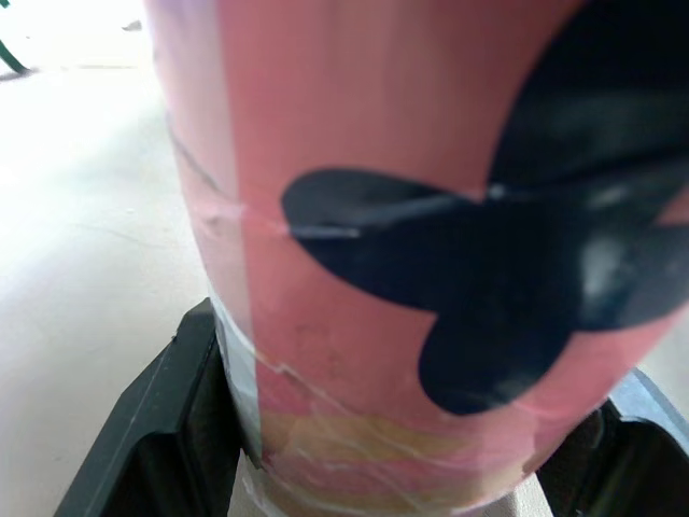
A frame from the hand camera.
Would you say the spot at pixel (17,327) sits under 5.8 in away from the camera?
yes
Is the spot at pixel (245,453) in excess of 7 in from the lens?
no
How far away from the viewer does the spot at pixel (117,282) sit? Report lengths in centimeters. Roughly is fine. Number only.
12
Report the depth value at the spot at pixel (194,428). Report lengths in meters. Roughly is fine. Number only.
0.06
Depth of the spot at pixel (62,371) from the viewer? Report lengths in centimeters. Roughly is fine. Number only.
10
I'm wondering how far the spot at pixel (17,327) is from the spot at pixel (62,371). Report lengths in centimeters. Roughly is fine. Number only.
2
